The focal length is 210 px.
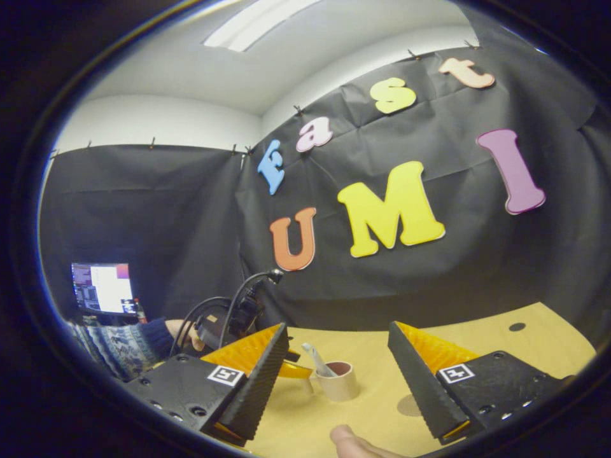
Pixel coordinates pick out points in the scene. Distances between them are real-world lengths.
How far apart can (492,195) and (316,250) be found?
71.5cm

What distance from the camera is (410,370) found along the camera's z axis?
0.081 m

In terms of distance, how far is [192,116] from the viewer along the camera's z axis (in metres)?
1.839

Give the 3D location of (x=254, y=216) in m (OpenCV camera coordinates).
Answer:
(-0.325, -0.090, 1.288)

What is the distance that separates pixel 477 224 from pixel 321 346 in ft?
2.339

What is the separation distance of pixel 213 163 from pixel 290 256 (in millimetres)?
1063

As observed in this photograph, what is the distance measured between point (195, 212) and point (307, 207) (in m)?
0.822

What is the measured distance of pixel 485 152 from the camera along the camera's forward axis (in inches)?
15.94

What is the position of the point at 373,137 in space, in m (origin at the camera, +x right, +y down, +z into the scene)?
(0.271, -0.441, 0.756)

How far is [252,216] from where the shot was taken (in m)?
1.300

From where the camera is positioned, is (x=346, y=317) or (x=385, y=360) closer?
(x=385, y=360)

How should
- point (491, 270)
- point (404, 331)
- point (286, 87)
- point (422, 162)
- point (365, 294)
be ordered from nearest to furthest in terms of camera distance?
point (404, 331), point (491, 270), point (422, 162), point (365, 294), point (286, 87)

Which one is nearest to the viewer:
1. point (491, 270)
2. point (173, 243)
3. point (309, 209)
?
point (491, 270)

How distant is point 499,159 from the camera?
364 millimetres

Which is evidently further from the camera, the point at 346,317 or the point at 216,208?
the point at 216,208

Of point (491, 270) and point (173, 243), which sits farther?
point (173, 243)

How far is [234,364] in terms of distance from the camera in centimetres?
8.3

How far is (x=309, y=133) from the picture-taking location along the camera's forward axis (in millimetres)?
1052

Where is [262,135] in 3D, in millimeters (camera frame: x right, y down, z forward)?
(-591, -1339, 2343)

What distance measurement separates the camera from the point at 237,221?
140.0cm

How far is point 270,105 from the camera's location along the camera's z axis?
237.4cm

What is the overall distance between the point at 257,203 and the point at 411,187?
3.148 ft

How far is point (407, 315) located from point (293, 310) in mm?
577
